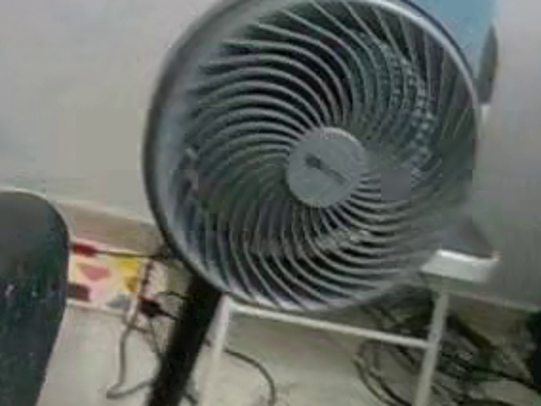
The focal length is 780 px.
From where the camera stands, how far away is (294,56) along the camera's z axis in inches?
21.15

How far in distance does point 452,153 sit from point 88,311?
0.83 metres

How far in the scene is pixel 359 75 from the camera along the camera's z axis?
1.829 feet

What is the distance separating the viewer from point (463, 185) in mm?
610

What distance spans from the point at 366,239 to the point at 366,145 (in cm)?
7.6

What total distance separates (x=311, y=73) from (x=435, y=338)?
86.9cm

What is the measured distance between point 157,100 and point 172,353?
12.35 inches

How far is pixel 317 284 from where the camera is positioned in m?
0.60

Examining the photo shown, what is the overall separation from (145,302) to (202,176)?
813mm

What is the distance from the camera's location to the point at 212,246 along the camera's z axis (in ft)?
1.89

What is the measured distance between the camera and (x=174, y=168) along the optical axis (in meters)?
0.55

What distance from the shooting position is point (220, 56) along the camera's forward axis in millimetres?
520

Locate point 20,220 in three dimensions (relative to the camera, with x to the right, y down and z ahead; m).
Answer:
(-0.028, 0.002, 0.088)

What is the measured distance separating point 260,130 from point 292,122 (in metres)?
0.02

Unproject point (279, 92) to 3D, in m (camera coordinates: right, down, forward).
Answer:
(0.006, -0.077, 0.546)

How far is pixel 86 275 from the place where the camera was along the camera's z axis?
133.8 centimetres

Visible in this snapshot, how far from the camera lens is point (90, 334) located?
1.23 metres

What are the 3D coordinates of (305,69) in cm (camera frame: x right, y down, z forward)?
(2.5, -9.2, 54.1)
